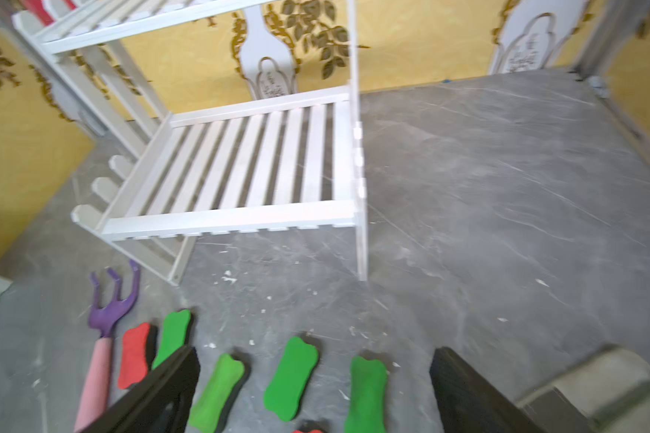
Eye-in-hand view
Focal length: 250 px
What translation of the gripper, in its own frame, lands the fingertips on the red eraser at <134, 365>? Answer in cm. The move is 21.9cm left, 20.3cm down and 13.7cm forward.
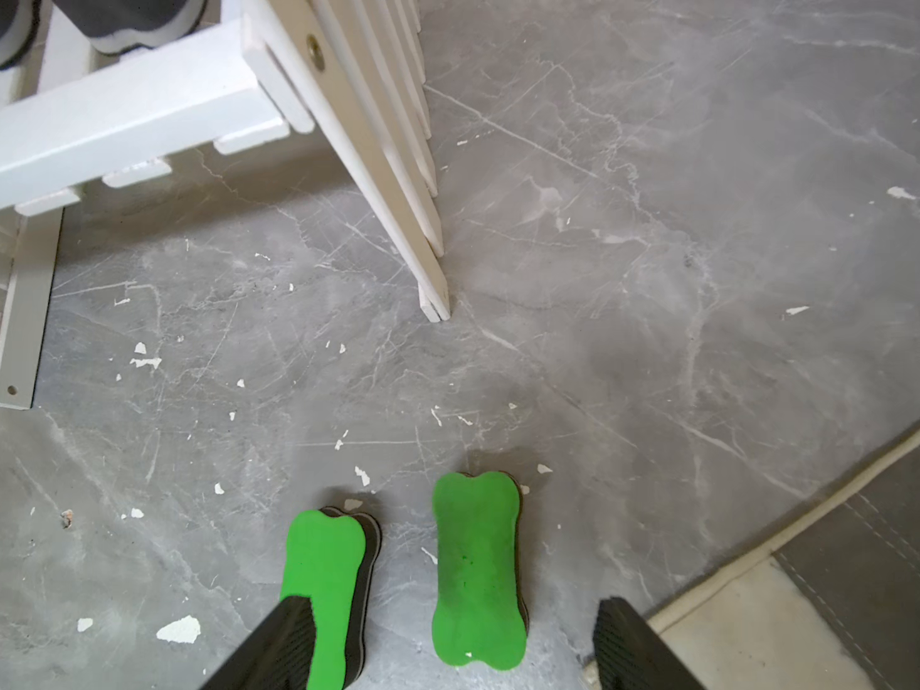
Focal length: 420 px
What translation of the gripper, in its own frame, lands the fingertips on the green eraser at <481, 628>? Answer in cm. The move is 1.3cm right, 7.3cm down and 4.9cm forward.
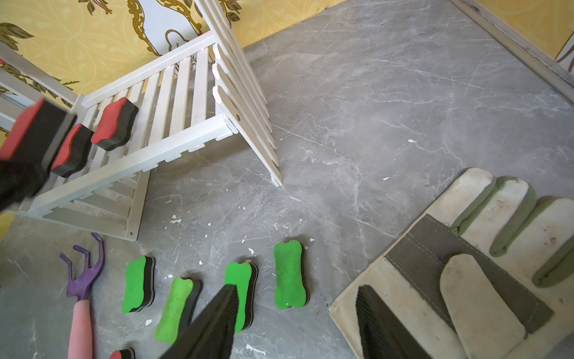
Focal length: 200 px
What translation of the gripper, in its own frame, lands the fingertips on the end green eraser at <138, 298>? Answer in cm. The move is 22.6cm left, 18.4cm down and 12.6cm forward.
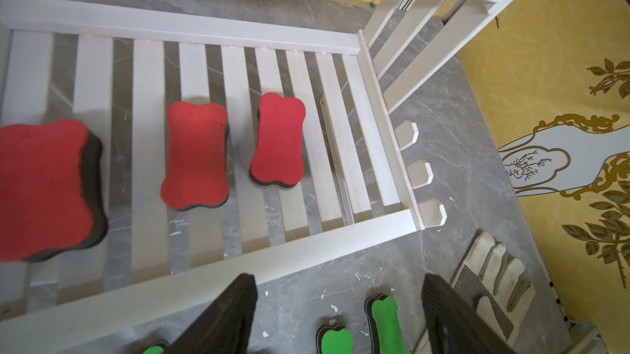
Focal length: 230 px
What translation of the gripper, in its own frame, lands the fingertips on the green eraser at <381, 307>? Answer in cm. The move is 5.9cm right, 21.1cm down and 12.3cm forward.
